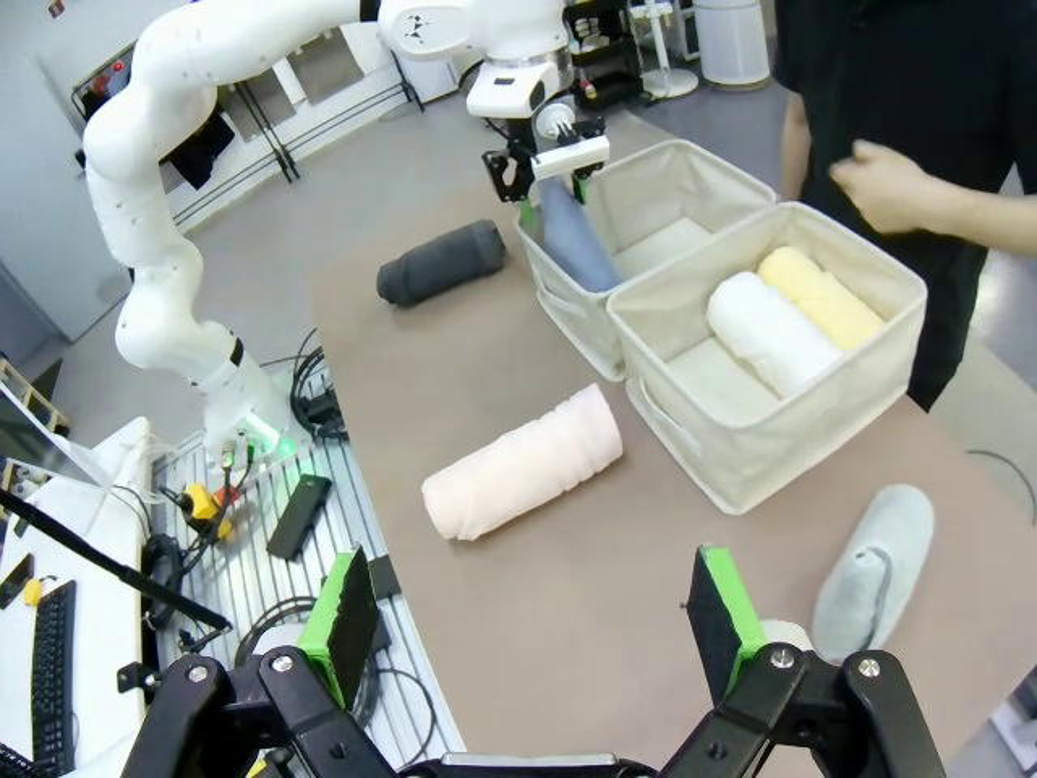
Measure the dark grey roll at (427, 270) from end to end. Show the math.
Real size: about 20.5 cm
Endpoints: (377, 290), (500, 241)
Size in pixels = sqrt((500 - 377)^2 + (290 - 241)^2) = 132 px
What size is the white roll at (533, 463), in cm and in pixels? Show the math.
Real size: about 21.0 cm
Endpoints: (432, 521), (613, 418)
Size in pixels = sqrt((613 - 432)^2 + (521 - 418)^2) = 208 px
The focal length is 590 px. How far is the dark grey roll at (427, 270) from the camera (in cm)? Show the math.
Depth = focal length * real size / size in pixels = 590 * 20.5 / 132 = 91.6 cm
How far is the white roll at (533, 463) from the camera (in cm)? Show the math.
Depth = focal length * real size / size in pixels = 590 * 21.0 / 208 = 59.6 cm
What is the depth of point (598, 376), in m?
0.720
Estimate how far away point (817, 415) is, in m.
0.495
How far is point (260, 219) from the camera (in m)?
3.468
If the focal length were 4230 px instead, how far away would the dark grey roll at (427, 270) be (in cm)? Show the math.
Depth = focal length * real size / size in pixels = 4230 * 20.5 / 132 = 656.9 cm
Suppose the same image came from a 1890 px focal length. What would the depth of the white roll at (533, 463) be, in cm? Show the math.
Depth = focal length * real size / size in pixels = 1890 * 21.0 / 208 = 190.8 cm
